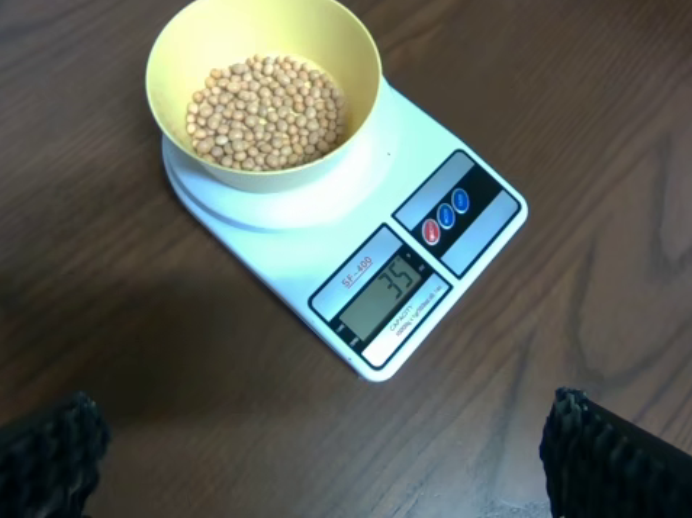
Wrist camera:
fingertips → the pale yellow bowl at (x=229, y=26) (cm)	24.9
fingertips → the white scale at (x=369, y=244) (cm)	18.5
